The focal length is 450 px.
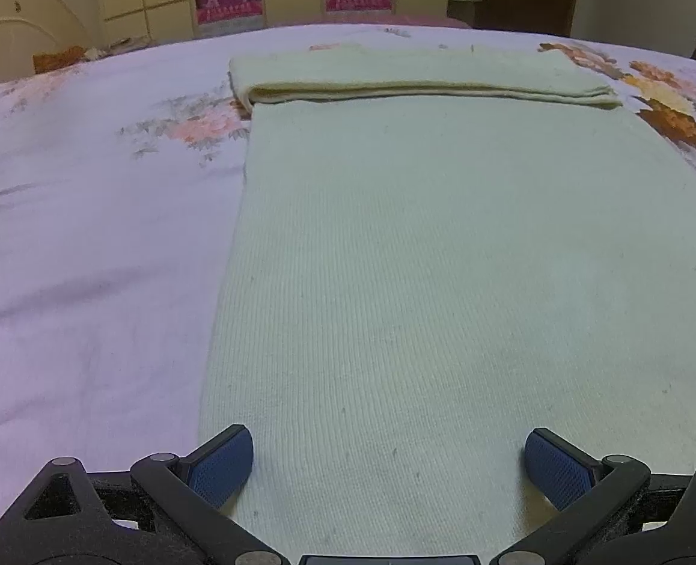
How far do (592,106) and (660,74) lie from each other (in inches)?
10.50

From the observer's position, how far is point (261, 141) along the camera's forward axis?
29.9 centimetres

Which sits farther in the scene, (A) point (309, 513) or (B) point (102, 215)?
(B) point (102, 215)

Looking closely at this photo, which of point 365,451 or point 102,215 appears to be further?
point 102,215

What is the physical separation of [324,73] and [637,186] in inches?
10.54

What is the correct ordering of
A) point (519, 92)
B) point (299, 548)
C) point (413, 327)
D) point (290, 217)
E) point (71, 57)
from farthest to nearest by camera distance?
1. point (71, 57)
2. point (519, 92)
3. point (290, 217)
4. point (413, 327)
5. point (299, 548)

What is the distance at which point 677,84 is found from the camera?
17.48 inches

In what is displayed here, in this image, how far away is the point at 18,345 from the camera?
0.563 feet

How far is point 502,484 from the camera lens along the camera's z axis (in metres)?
0.125

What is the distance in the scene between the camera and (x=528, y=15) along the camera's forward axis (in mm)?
2773

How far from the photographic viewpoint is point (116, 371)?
0.547 ft

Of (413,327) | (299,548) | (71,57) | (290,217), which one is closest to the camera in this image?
(299,548)

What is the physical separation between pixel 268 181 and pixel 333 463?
0.583ft

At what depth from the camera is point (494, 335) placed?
0.171 meters

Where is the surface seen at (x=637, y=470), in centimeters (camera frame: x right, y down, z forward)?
(6.4, 4.1, 7.8)

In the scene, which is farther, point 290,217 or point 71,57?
point 71,57

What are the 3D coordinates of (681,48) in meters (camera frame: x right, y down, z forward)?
(1.977, -1.527, 1.904)

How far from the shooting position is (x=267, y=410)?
0.496ft

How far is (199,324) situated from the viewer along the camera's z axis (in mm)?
185

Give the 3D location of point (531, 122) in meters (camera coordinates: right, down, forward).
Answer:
(0.141, -0.130, 0.319)

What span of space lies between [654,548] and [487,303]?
0.140m

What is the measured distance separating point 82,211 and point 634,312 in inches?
12.45

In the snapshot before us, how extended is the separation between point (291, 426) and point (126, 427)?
6.5 centimetres
